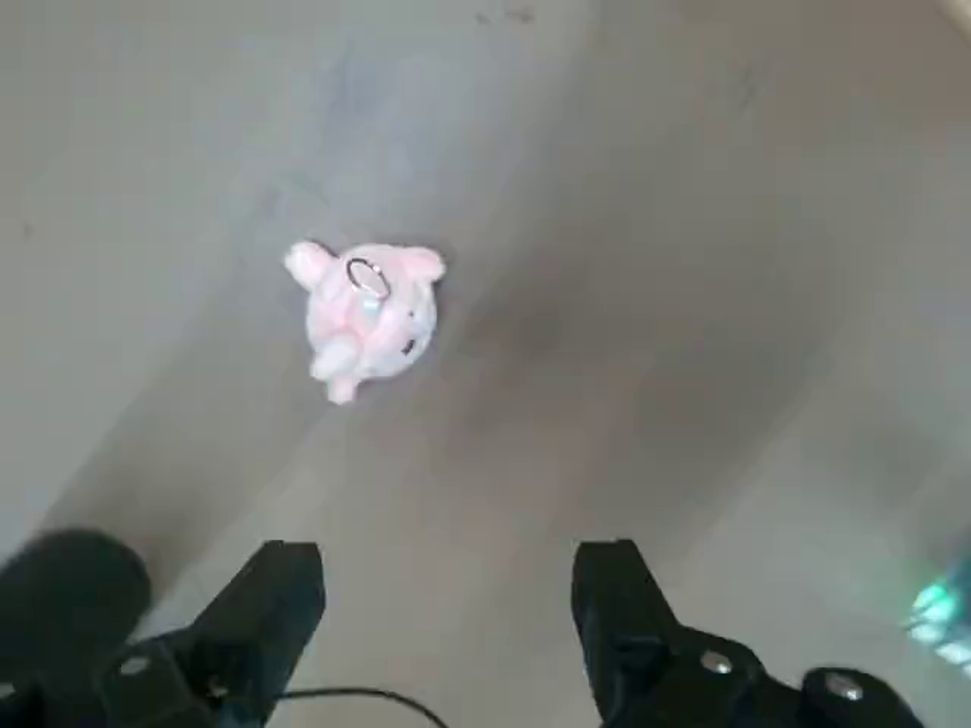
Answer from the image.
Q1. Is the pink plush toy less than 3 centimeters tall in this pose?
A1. no

